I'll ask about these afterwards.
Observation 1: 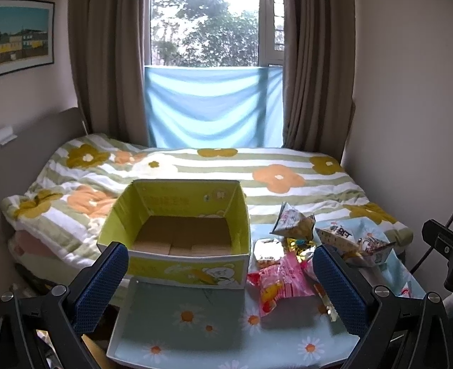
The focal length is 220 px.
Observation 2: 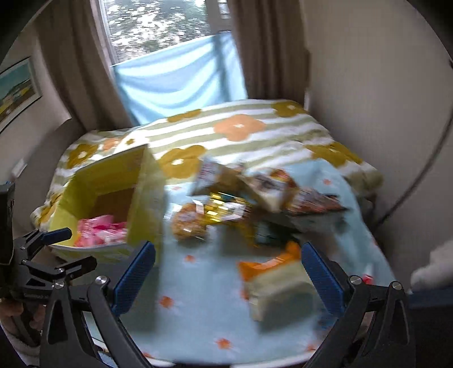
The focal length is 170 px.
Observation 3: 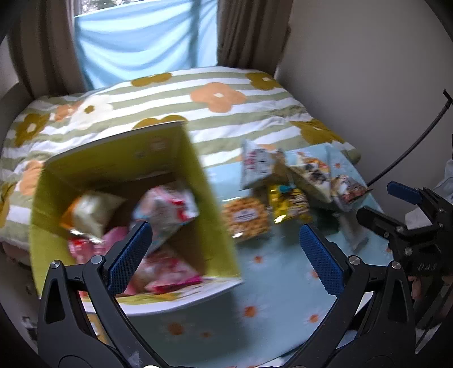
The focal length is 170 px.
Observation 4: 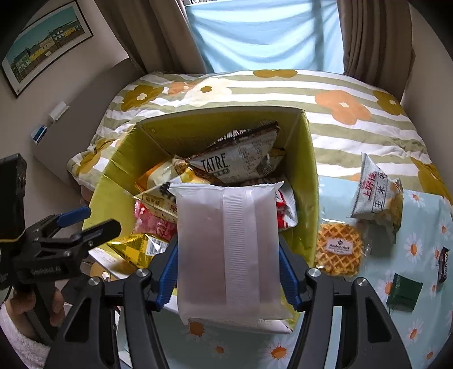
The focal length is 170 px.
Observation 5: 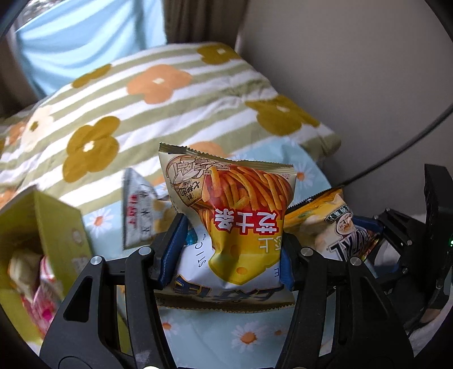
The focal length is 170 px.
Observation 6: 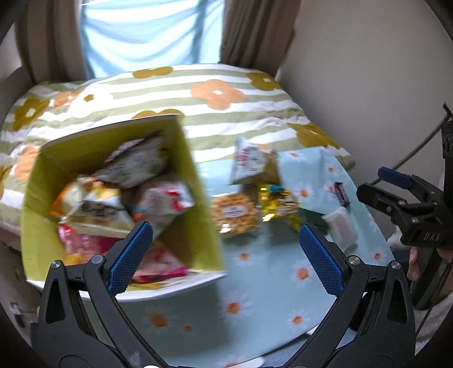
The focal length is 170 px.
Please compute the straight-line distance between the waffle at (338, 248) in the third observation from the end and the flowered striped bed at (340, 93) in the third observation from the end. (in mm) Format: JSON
{"estimate_mm": 847}
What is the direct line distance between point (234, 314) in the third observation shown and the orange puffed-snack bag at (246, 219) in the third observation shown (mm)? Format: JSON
{"estimate_mm": 190}
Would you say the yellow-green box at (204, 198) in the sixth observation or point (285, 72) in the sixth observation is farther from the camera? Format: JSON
{"estimate": "point (285, 72) in the sixth observation"}
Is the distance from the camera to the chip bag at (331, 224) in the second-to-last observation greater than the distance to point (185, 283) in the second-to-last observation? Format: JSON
{"estimate": true}
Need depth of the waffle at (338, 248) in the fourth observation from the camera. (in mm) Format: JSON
{"estimate_mm": 197}
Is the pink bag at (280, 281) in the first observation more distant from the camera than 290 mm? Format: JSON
{"estimate": true}
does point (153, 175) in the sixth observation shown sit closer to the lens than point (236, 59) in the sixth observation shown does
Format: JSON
{"estimate": true}
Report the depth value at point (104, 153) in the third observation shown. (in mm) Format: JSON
{"estimate_mm": 251}
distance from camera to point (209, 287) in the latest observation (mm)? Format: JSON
{"estimate_mm": 253}
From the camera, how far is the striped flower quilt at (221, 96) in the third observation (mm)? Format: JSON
{"estimate_mm": 901}
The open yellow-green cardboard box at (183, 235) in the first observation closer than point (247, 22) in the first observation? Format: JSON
{"estimate": true}
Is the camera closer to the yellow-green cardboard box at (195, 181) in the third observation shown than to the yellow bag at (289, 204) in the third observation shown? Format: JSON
{"estimate": true}
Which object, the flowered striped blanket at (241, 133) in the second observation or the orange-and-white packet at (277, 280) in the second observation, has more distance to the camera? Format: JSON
{"estimate": "flowered striped blanket"}
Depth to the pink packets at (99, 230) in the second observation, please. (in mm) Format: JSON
{"estimate_mm": 322}
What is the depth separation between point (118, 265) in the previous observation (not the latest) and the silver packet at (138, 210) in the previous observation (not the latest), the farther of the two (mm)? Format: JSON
{"estimate_mm": 139}
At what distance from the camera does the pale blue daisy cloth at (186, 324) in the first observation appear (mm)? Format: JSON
{"estimate_mm": 362}
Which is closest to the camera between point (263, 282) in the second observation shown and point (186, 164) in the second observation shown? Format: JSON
{"estimate": "point (263, 282) in the second observation shown"}
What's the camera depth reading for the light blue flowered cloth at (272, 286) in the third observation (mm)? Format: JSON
{"estimate_mm": 288}
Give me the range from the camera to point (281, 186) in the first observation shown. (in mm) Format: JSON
{"estimate_mm": 1187}
